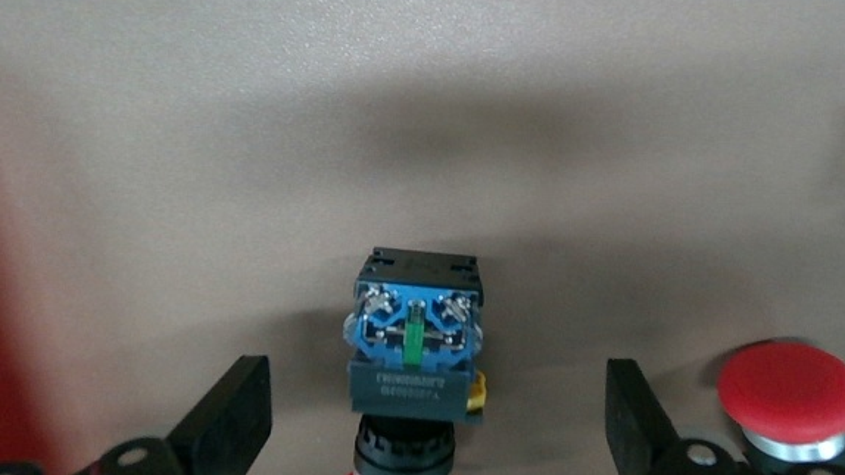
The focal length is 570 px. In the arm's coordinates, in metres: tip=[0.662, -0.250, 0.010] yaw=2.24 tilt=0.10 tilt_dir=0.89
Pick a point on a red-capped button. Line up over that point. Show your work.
Red-capped button: at (417, 346)
Spot straight below the gripper: (439, 370)
Offset right in the image ~ -0.005 m
Offset up in the image ~ 0.013 m
Image right, in the arm's axes = (cos(yaw), sin(yaw)) = (cos(2.24), sin(2.24)) = (-0.620, 0.784)
Image up, in the arm's axes = (-sin(yaw), cos(yaw)) = (-0.784, -0.620)
Move = offset right * image right + offset up * image up = -0.005 * (-0.620, 0.784) + 0.013 * (-0.784, -0.620) = (-0.007, -0.012) m
New position = tip + move = (0.662, -0.250) + (-0.007, -0.012) = (0.655, -0.262) m
Length of the move = sqrt((-0.007)**2 + (-0.012)**2) = 0.014 m
Lined up before moving (within 0.02 m)? 0.014 < 0.02, so yes
